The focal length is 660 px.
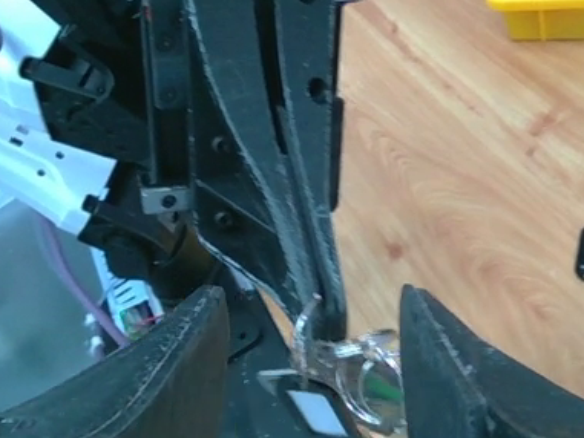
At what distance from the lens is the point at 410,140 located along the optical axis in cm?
60.2

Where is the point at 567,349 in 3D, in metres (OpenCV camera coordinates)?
(0.191, 0.091, 0.446)

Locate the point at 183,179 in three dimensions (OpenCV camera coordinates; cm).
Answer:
(-4.2, -1.5, 25.8)

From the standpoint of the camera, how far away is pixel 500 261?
50.1 centimetres

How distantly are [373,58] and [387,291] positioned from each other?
27.3cm

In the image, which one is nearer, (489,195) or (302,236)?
(302,236)

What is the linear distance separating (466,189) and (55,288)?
41.1 cm

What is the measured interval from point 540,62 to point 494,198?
153 millimetres

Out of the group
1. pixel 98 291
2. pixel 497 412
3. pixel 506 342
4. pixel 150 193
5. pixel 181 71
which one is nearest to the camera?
pixel 497 412

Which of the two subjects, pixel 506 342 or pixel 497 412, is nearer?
pixel 497 412

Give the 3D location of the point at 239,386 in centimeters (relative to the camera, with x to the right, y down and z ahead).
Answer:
(-4.1, 13.4, 52.4)

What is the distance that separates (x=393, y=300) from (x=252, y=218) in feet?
1.02

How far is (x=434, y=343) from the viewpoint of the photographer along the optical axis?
103mm

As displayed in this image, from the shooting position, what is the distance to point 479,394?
8.3cm

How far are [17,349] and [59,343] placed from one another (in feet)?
0.16

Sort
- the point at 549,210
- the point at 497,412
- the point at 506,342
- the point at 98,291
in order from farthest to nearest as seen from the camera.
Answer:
the point at 98,291, the point at 549,210, the point at 506,342, the point at 497,412

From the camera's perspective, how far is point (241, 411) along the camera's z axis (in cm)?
51.2

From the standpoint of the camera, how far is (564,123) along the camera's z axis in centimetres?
54.8

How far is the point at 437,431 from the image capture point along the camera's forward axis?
0.10 meters

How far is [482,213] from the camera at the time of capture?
1.740 ft

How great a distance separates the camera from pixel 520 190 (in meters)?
0.53

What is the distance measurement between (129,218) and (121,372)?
0.40 m

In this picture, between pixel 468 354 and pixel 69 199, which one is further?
pixel 69 199
